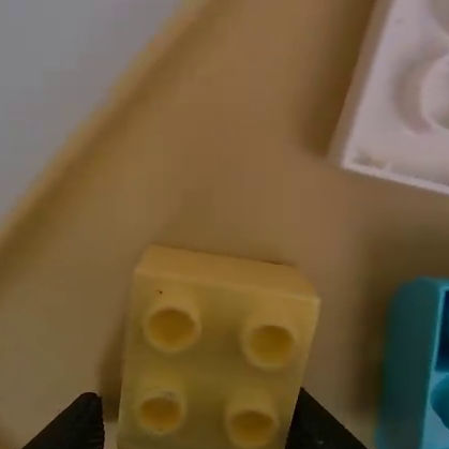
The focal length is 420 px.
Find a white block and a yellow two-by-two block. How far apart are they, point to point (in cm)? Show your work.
White block: at (448, 101), depth ≈ 6.8 cm
Yellow two-by-two block: at (218, 354), depth ≈ 7.2 cm
Gap across the image ≈ 5.7 cm
Depth gap = 7.2 - 6.8 = 0.4 cm
Distance = √(gap across the image² + depth gap²) = √(5.7² + 0.4²) = 5.7 cm
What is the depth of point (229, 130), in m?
0.082
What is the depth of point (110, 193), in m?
0.087
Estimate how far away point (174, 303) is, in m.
0.069
